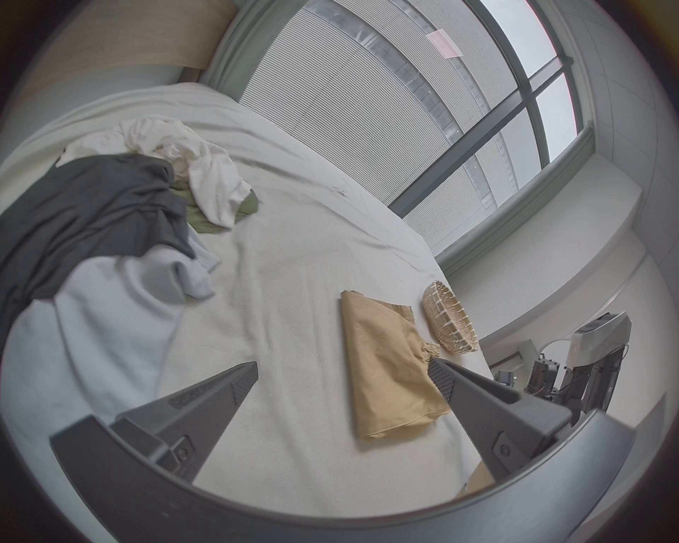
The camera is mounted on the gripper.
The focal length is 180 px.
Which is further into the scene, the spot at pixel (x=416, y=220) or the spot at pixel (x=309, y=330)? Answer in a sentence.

The spot at pixel (x=416, y=220) is the more distant one.

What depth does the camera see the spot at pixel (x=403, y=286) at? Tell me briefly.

555 millimetres.

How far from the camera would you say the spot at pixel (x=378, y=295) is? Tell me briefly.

428 millimetres, roughly.

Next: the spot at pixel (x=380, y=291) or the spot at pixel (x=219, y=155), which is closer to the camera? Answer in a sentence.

It's the spot at pixel (x=219, y=155).

